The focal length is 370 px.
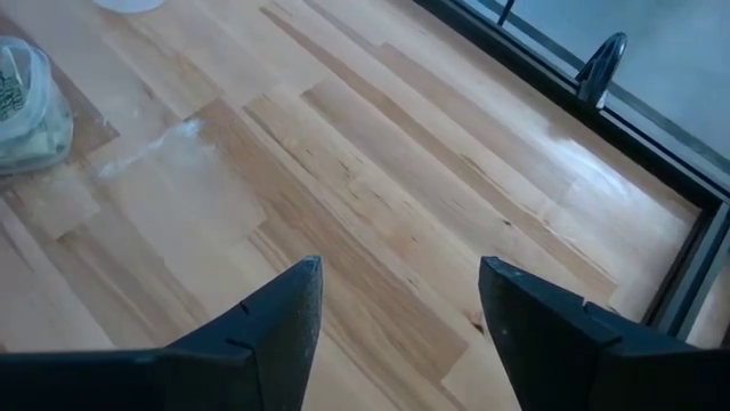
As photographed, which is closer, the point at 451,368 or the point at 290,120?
the point at 451,368

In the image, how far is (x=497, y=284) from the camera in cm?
9.3

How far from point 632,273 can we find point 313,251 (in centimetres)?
25.6

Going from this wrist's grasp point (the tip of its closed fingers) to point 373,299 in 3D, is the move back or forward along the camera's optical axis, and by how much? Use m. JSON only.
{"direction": "forward", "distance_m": 0.155}

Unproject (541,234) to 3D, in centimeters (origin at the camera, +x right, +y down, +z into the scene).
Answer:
(14.0, 2.3, 30.2)

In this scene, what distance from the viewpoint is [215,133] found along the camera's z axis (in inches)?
12.06

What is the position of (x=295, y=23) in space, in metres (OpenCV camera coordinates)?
(-0.075, -0.184, 0.371)

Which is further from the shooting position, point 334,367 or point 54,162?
point 54,162

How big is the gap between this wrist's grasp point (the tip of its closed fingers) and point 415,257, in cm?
17.5

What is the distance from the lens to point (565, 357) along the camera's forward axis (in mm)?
68

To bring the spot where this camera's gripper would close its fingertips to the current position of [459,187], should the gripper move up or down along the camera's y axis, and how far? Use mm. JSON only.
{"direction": "up", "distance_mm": 34}

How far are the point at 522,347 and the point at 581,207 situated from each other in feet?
0.917

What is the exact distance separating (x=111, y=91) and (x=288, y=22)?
0.173 metres

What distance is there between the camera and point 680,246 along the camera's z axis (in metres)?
0.312

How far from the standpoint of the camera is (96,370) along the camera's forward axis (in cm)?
3.6

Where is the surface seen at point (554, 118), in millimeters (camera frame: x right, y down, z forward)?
(179, -85, 357)

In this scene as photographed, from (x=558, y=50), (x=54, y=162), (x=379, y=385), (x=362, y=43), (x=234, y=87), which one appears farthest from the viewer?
(x=558, y=50)

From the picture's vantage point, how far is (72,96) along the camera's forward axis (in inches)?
12.01

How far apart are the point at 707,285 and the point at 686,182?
98mm

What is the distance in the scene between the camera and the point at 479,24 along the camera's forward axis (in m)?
0.379

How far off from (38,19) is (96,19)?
0.047 m

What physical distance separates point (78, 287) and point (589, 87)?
44.5 centimetres

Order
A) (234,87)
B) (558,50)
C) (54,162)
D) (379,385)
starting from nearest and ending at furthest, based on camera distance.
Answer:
1. (379,385)
2. (54,162)
3. (234,87)
4. (558,50)

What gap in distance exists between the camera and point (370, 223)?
0.947 ft

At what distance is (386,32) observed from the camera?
380 millimetres

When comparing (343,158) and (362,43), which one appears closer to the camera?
(343,158)

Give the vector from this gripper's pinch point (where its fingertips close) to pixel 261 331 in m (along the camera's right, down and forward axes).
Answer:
(-0.029, 0.003, -0.045)
